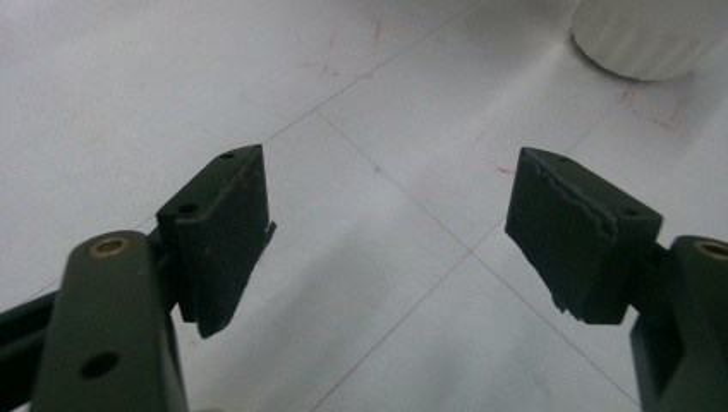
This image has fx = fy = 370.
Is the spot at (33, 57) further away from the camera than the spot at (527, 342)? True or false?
True.
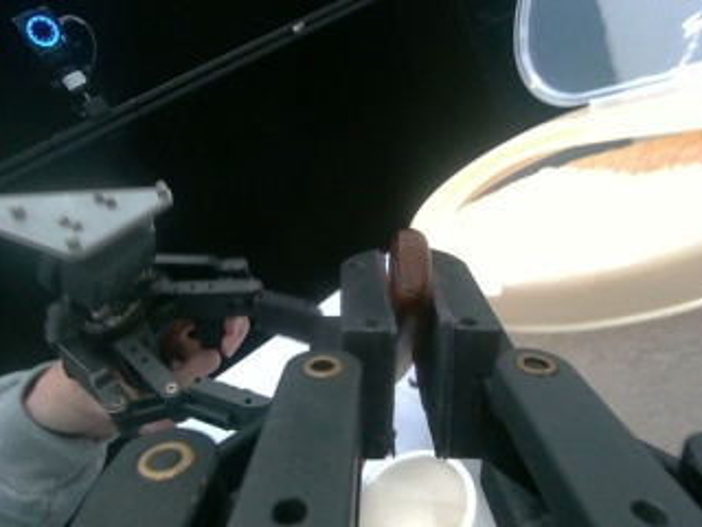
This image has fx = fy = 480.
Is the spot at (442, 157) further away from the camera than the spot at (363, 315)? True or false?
True.
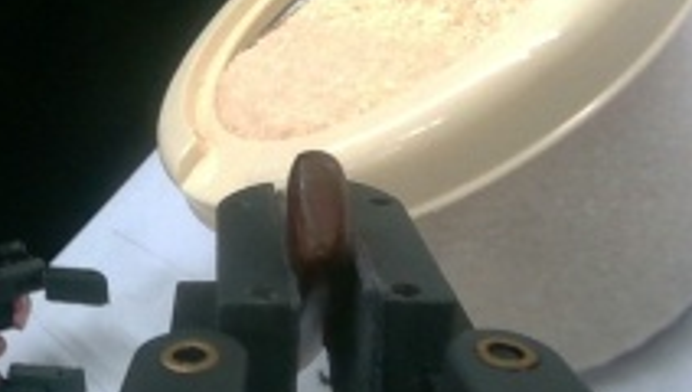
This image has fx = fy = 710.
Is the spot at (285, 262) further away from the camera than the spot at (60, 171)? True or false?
False.
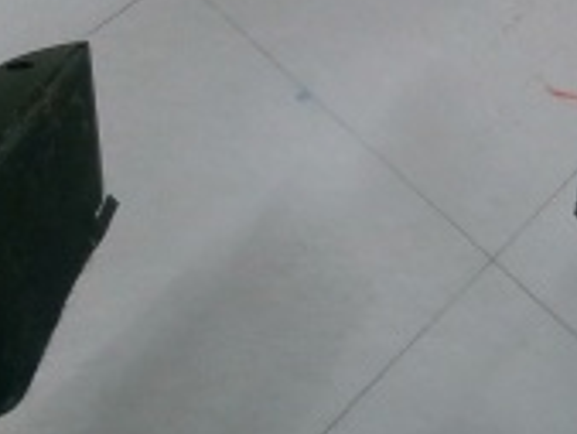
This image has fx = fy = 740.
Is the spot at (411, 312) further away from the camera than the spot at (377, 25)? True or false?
False.
